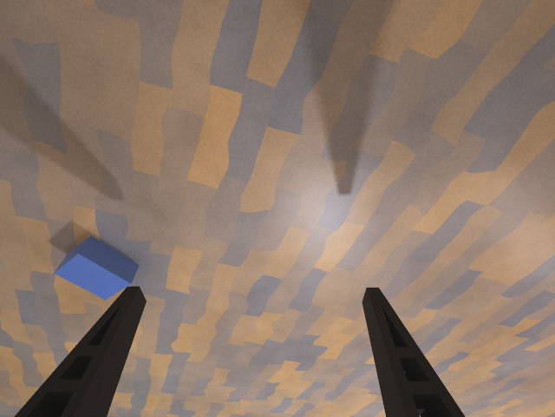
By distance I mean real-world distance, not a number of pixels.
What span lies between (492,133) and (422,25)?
0.166ft

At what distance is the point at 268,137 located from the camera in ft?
0.368

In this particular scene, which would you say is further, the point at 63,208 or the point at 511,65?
the point at 63,208

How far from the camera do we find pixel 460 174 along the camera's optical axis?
0.124 m

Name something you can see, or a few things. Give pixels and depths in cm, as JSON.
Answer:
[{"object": "block", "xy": [97, 268], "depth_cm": 13.9}]

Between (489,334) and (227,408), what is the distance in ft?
0.762

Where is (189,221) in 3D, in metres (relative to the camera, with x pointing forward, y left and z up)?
(0.137, 0.040, -0.006)

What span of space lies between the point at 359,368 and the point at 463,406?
14.2cm

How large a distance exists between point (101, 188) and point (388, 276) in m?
0.147

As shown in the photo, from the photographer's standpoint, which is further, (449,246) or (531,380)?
(531,380)

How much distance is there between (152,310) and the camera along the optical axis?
181mm

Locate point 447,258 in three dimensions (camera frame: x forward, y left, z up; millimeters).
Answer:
(156, -89, -26)

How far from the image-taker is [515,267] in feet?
0.528

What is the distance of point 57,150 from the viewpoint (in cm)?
11.4

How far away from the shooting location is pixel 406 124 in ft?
0.360

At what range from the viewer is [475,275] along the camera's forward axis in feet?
0.542

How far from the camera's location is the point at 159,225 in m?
0.139

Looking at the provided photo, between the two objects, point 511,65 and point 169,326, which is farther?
point 169,326
